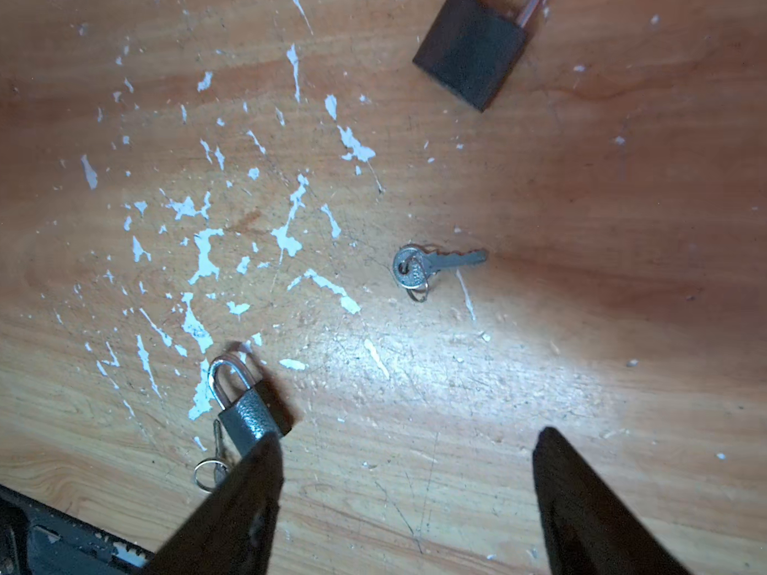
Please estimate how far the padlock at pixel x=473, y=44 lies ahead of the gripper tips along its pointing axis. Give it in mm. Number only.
83
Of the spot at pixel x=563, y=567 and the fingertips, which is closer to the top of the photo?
the fingertips
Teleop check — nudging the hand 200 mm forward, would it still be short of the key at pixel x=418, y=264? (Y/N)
N
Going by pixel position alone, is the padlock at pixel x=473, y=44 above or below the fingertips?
above
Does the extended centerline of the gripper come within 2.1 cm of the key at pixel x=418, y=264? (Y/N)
Y
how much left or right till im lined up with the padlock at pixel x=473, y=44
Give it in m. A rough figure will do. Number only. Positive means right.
+0.02
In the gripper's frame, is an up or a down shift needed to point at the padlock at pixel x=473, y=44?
up
